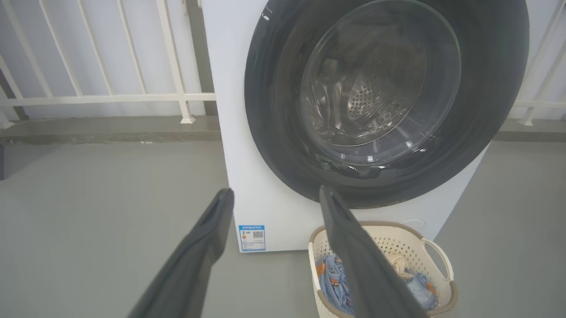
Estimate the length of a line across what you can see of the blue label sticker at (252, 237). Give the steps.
Actual span ≈ 6.1 cm
Opposite edges: (240, 238), (264, 237)
Span in pixels = √((264 − 240)² + (238 − 237)²) = 24 px
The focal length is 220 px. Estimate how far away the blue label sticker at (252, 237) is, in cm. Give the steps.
Depth = focal length × actual span ÷ span in pixels = 220 × 6.1 ÷ 24 = 55.9 cm
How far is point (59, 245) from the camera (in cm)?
59.3
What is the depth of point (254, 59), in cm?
31.6
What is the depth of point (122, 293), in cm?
49.7
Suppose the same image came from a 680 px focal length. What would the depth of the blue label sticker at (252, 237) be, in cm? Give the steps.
Depth = focal length × actual span ÷ span in pixels = 680 × 6.1 ÷ 24 = 172.8 cm
